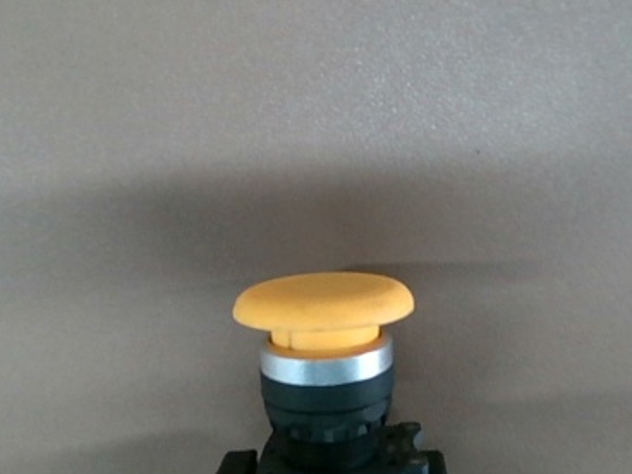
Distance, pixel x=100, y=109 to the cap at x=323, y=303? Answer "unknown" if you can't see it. approximately 0.076 m
